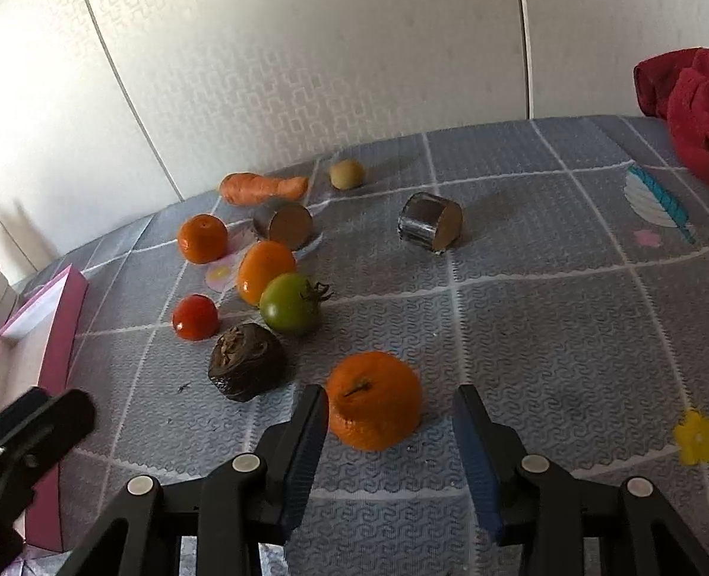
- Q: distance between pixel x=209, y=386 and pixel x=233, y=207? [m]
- 0.193 m
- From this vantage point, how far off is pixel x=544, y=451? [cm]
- 12.2 cm
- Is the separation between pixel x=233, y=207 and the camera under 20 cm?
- no
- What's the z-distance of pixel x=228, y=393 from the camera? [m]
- 0.170 m
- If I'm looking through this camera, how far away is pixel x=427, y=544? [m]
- 0.112 m
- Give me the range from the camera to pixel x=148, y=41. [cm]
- 25.8 cm
